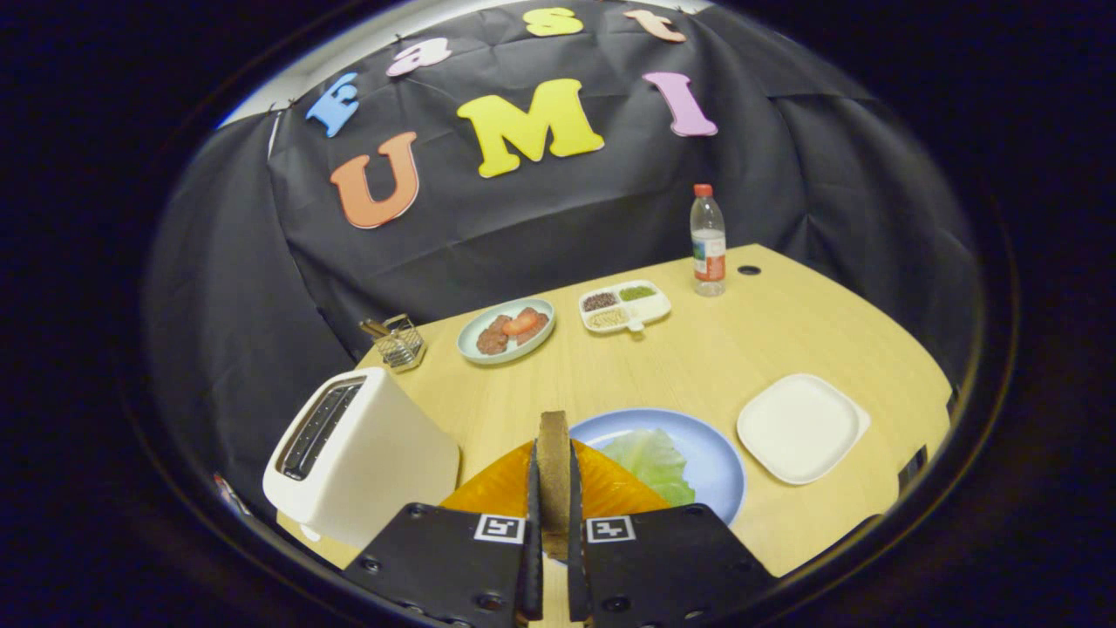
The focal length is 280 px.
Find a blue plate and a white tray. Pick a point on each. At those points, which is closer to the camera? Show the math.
Blue plate: pixel (715, 463), depth: about 20.1 cm
White tray: pixel (645, 308), depth: about 49.8 cm
Comparison: 20.1 < 49.8
Closer: blue plate
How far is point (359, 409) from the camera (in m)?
0.165
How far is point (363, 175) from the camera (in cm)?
57.8
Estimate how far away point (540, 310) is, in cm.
58.3
